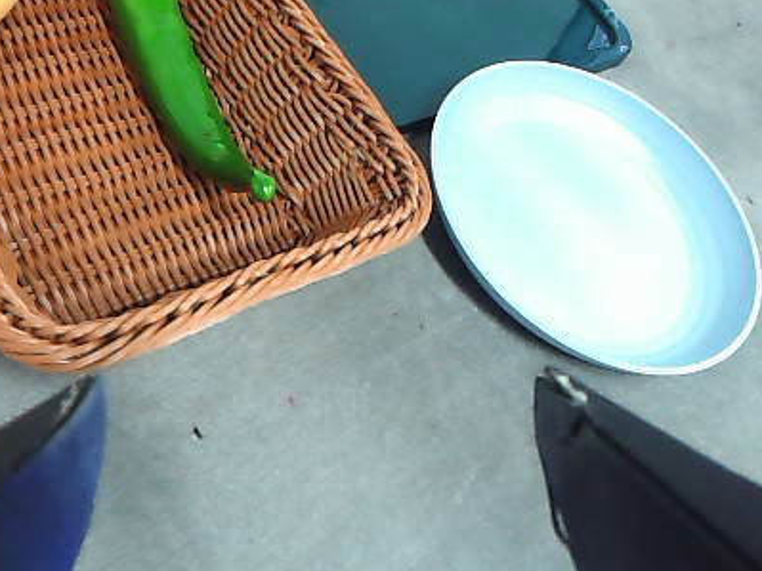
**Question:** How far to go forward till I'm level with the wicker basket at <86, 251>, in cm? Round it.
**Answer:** Looks like 22 cm.

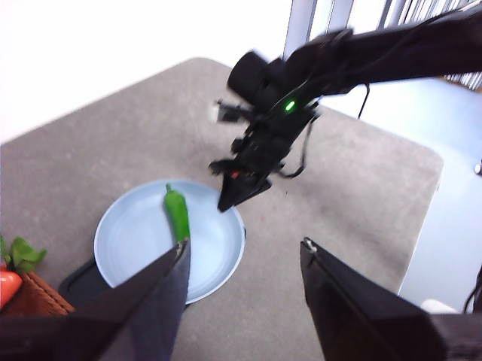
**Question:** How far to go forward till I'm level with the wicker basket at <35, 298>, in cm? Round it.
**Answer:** Looks like 24 cm.

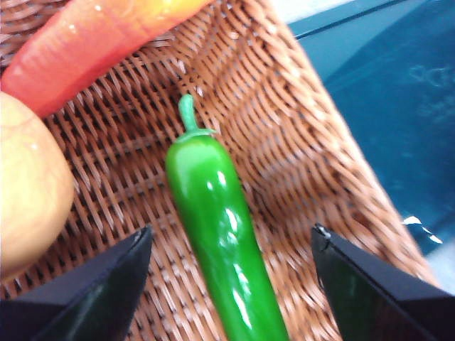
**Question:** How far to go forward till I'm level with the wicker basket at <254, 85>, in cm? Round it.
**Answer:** Looks like 5 cm.

